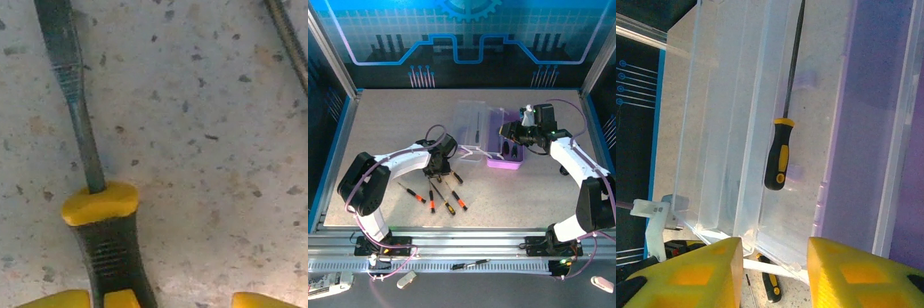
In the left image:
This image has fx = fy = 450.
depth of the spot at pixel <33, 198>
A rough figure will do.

105 millimetres.

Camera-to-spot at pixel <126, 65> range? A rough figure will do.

98 millimetres.

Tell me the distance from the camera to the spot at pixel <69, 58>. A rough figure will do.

95 millimetres.

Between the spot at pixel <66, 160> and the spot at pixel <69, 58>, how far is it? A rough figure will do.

23 millimetres.

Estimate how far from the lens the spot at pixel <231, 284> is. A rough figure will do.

112 millimetres.

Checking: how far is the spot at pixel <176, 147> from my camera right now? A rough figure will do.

103 millimetres.

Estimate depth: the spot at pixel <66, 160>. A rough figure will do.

103 millimetres.

